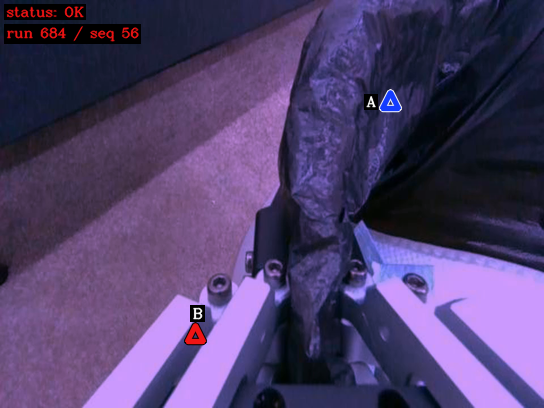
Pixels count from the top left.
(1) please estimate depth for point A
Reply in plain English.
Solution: The distance from the camera to point A is 12.6cm.
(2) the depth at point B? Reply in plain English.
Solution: Looking through the camera, point B is about 8.0cm away.
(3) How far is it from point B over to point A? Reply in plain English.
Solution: Point B and point A sit about 11.0cm from each other.
